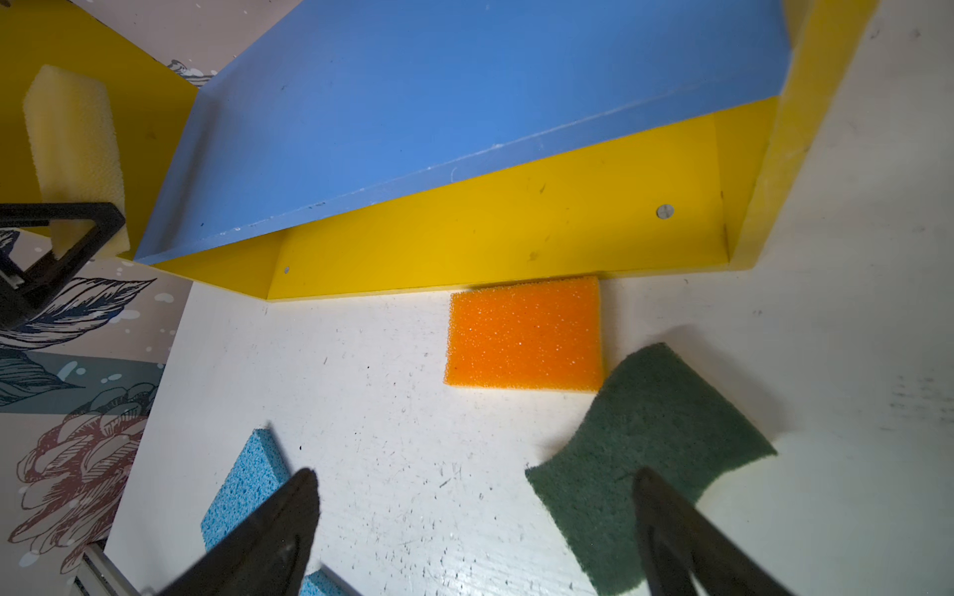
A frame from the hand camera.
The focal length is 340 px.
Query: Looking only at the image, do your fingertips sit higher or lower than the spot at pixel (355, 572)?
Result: higher
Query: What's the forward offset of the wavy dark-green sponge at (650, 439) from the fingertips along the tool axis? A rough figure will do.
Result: approximately 0.06 m
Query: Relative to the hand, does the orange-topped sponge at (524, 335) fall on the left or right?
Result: right
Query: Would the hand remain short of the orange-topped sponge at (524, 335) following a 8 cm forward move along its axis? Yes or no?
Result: yes
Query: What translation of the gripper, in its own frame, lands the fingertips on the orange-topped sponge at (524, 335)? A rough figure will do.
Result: right 0.03 m, down 0.04 m, forward 0.13 m
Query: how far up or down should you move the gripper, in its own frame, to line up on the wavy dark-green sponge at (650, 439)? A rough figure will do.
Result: down 0.05 m
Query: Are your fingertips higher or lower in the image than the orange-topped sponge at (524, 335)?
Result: lower
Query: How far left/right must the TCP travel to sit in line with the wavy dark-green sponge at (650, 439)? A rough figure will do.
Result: right 0.09 m
